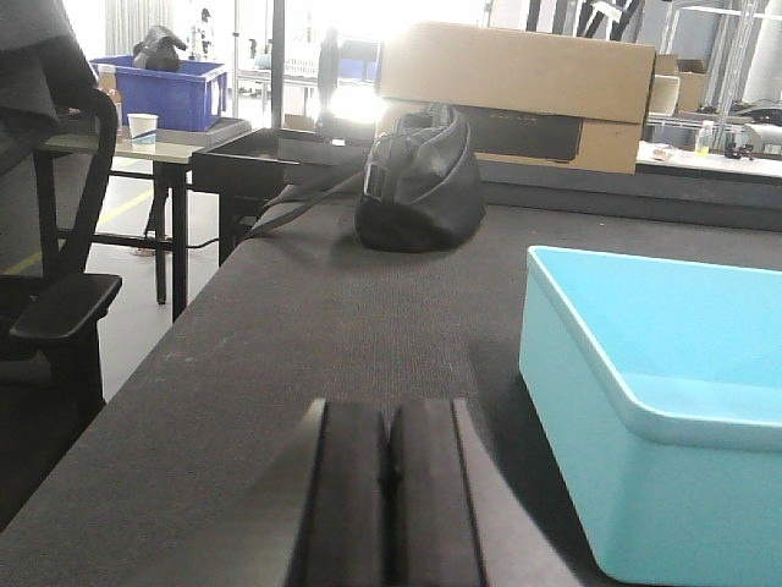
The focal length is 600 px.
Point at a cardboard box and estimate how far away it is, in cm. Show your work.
Pixel: (577, 92)
Opposite edges: (378, 80), (645, 111)
Span in the image = sqrt((645 - 378)^2 + (111 - 80)^2) = 269 px
True span: about 48.2 cm
Distance from the camera = focal length * true span / span in the image = 600 * 48.2 / 269 = 107.5 cm
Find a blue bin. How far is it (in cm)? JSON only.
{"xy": [650, 363], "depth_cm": 49.9}
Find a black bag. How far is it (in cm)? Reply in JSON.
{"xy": [419, 202], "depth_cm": 74.8}
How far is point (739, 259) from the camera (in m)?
0.914
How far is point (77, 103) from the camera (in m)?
1.081
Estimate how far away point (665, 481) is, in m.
0.263
